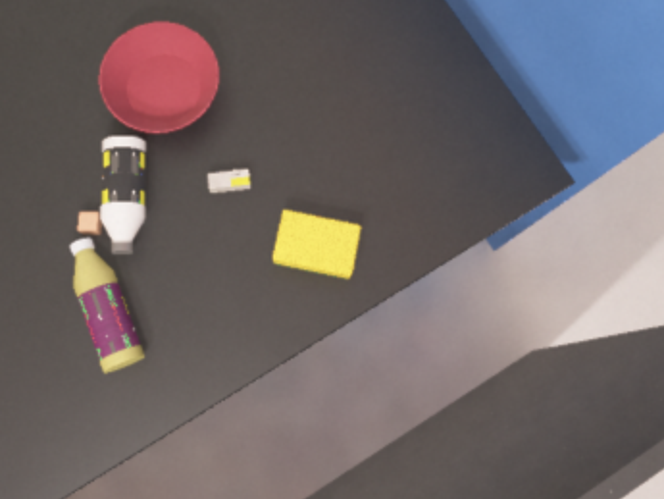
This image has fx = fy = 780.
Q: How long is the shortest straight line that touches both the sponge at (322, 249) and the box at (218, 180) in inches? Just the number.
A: 2.6
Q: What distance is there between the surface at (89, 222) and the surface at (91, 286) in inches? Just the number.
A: 4.0
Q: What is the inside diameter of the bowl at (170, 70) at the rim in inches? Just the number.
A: 6.6
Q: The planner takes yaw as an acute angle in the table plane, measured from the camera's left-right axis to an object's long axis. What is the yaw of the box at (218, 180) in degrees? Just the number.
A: 8
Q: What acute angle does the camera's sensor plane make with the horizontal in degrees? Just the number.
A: 11
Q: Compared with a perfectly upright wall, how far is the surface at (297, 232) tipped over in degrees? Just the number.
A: 90
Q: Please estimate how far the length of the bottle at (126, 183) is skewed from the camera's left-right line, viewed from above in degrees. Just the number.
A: 87
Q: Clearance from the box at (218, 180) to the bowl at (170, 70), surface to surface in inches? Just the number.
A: 3.0
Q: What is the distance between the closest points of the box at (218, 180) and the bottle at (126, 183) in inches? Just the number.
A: 3.5
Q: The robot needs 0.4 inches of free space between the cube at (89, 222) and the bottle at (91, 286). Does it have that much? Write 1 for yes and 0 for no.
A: 1
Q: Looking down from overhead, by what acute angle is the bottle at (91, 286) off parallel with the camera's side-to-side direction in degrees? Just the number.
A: 67
